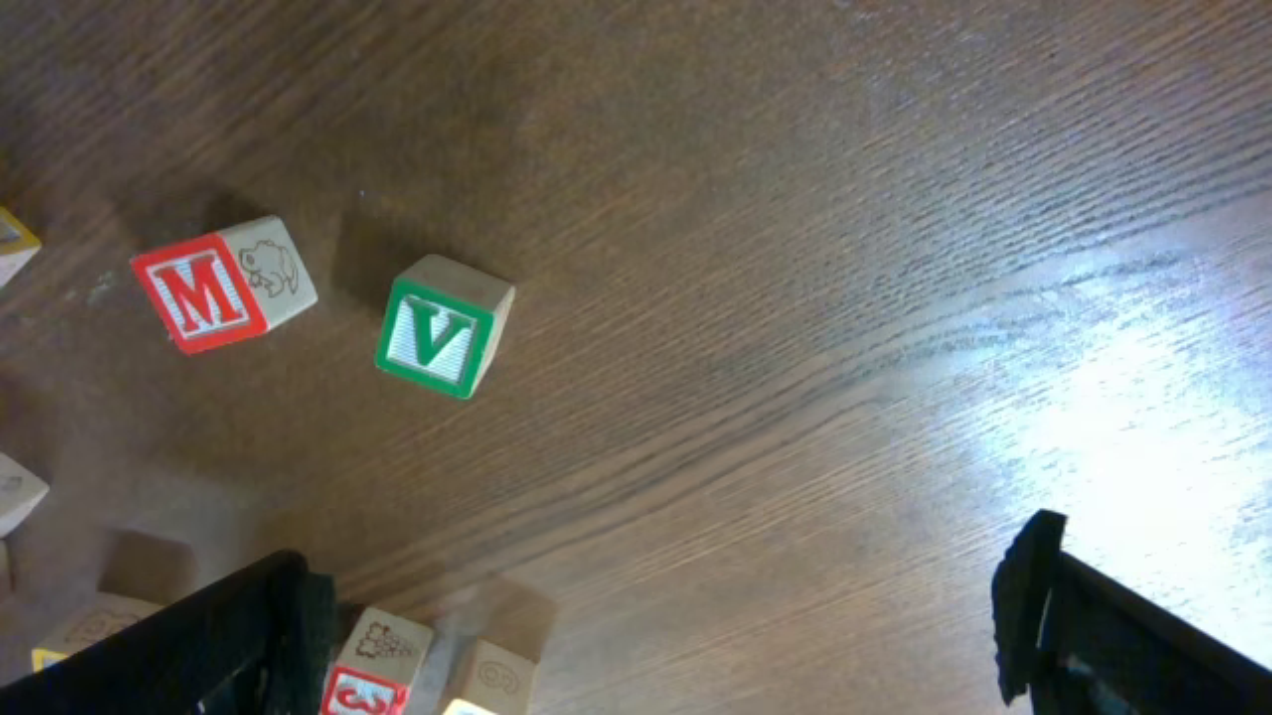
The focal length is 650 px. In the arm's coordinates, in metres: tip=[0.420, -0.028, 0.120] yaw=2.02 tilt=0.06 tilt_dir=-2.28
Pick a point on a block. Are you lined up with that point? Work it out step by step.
Block: at (448, 300)
Spot straight below the gripper: (642, 322)
Offset right in the picture ≈ -0.054 m
Offset up in the picture ≈ 0.015 m
Picture right, in the arm's axes = (cos(yaw), sin(yaw)) = (cos(2.02), sin(2.02)) = (-0.434, 0.901)
Picture up, in the arm's axes = (-sin(yaw), cos(yaw)) = (-0.901, -0.434)
Move = offset right × picture right + offset up × picture up = -0.054 × (-0.434, 0.901) + 0.015 × (-0.901, -0.434) = (0.010, -0.055) m
Goal = tip + move = (0.420, -0.028) + (0.010, -0.055) = (0.430, -0.083) m
Length of the move = √(0.010² + (-0.055)²) = 0.056 m
Lined up (within 0.02 m)? 0.056 ≥ 0.02, so no
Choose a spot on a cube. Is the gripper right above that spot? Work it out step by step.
Cube: at (386, 646)
Spot straight below the gripper: (642, 322)
Offset right in the picture ≈ -0.098 m
Offset up in the picture ≈ -0.132 m
Picture right, in the arm's axes = (cos(yaw), sin(yaw)) = (cos(2.02), sin(2.02)) = (-0.434, 0.901)
Picture up, in the arm's axes = (-sin(yaw), cos(yaw)) = (-0.901, -0.434)
Move = offset right × picture right + offset up × picture up = -0.098 × (-0.434, 0.901) + (-0.132) × (-0.901, -0.434) = (0.161, -0.031) m
Goal = tip + move = (0.420, -0.028) + (0.161, -0.031) = (0.581, -0.059) m
Length of the move = √(0.161² + (-0.031)²) = 0.164 m
Lined up (within 0.02 m)? 0.164 ≥ 0.02, so no
